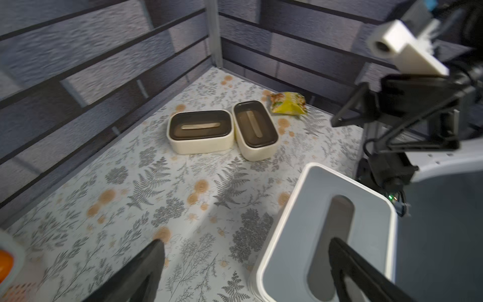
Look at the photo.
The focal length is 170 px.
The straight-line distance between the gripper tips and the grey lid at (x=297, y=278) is 12.6 cm.
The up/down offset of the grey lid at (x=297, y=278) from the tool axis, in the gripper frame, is 10.6 cm down.
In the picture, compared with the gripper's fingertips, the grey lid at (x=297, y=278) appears lower.
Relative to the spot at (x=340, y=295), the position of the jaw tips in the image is higher.
